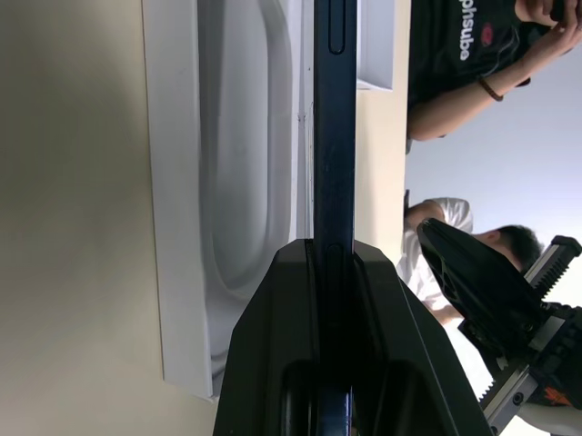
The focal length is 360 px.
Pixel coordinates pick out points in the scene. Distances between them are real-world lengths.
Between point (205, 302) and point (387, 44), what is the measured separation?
0.796 feet

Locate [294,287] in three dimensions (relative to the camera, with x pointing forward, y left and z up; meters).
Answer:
(0.071, -0.001, -0.014)

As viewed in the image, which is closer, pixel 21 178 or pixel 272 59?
pixel 21 178

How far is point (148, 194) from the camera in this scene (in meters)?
0.109

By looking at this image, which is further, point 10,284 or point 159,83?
point 159,83

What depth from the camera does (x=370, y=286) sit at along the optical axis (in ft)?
0.234

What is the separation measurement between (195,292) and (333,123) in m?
0.070

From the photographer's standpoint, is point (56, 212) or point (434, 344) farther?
point (56, 212)

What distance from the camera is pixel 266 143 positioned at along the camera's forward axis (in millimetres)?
157

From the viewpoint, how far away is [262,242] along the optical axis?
0.163 m

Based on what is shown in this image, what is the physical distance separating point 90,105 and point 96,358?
0.226 ft

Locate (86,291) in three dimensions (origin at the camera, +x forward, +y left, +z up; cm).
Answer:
(9.4, 5.4, -1.9)

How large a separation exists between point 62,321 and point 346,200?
7.7 cm

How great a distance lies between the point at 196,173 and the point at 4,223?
0.048 m

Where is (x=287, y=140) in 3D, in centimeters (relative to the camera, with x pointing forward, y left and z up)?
(16.2, 0.1, 3.6)

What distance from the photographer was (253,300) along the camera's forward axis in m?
0.072

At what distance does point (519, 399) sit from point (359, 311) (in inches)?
5.56

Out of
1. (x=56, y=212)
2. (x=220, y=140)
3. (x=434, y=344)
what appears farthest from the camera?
(x=220, y=140)

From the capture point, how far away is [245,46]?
133mm

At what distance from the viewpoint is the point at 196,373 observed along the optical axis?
0.122 metres

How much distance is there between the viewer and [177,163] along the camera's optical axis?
0.107 m

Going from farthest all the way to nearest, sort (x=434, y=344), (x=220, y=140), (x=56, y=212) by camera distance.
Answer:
(x=220, y=140) → (x=56, y=212) → (x=434, y=344)

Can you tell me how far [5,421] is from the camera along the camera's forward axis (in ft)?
0.263
